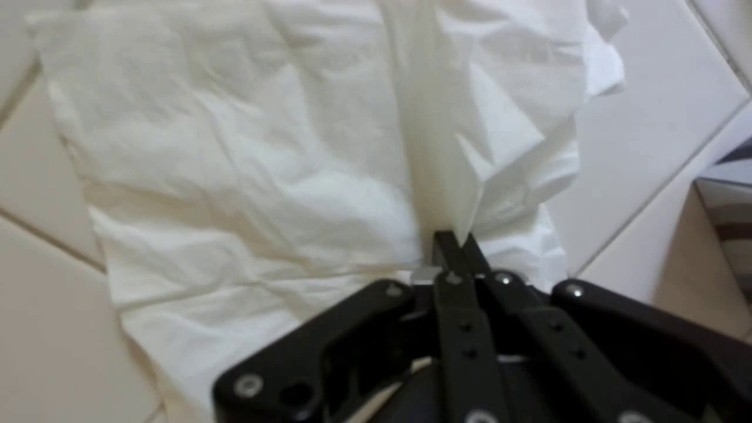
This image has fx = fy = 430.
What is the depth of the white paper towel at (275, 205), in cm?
15.7
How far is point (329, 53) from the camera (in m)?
0.149
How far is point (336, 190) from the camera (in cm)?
15.9
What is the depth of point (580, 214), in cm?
19.4
